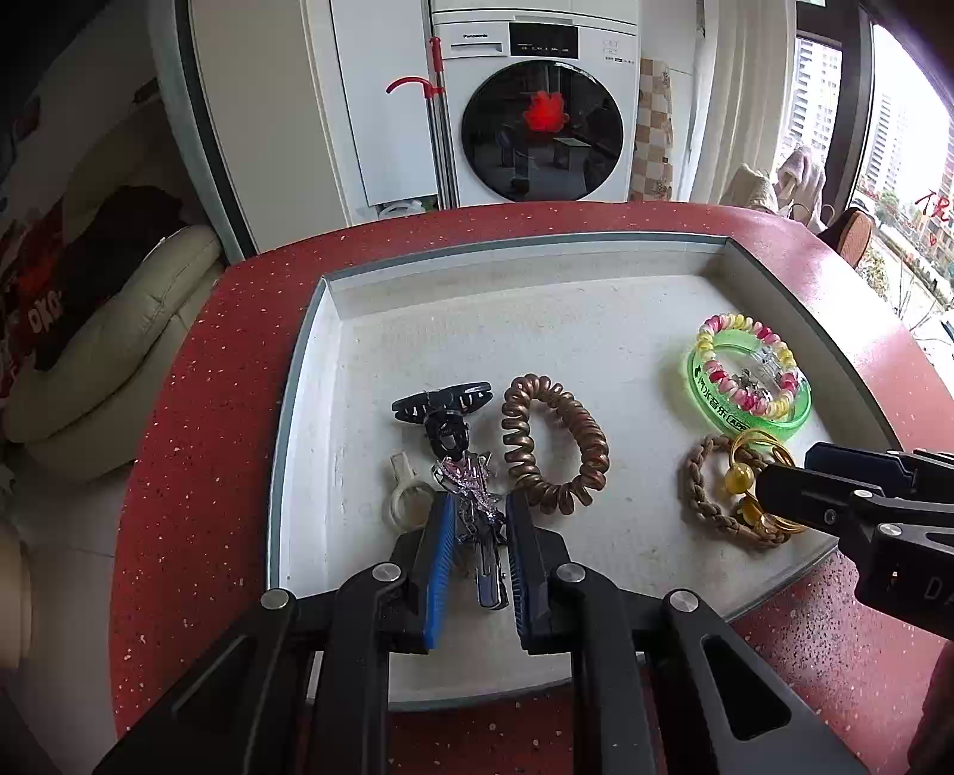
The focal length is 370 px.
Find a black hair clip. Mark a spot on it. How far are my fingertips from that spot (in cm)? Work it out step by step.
Where the fingertips would meet: pixel (480, 503), depth ≈ 13.1 cm
Black hair clip: pixel (439, 410), depth ≈ 15.0 cm
Forward = object depth - fingertip depth = 15.0 - 13.1 = 1.9 cm
Right of the fingertips ≈ -1.7 cm
Down from the fingertips ≈ -3.4 cm
Distance = √(forward² + right² + down²) = √(1.9² + (-1.7)² + (-3.4)²) = 4.2 cm
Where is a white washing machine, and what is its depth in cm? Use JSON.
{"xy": [522, 108], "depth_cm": 78.2}
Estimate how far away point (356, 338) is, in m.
0.207
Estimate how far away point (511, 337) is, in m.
0.197
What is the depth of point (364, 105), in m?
0.734
